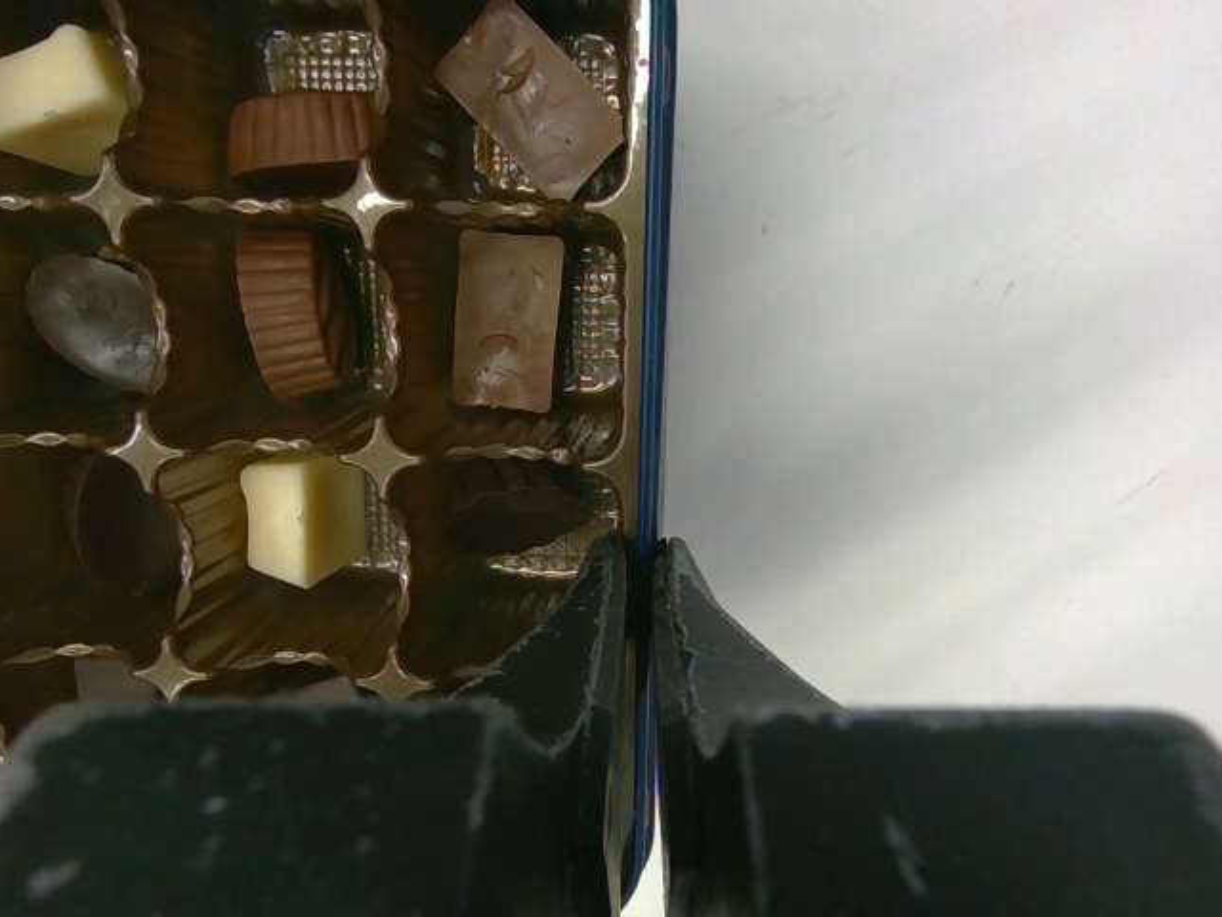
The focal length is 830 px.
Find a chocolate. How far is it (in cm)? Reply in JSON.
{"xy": [505, 71], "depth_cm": 16.9}
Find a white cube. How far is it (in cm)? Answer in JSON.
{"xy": [50, 86], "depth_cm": 15.1}
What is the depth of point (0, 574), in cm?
17.0
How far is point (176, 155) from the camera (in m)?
0.165
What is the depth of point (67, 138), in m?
0.158
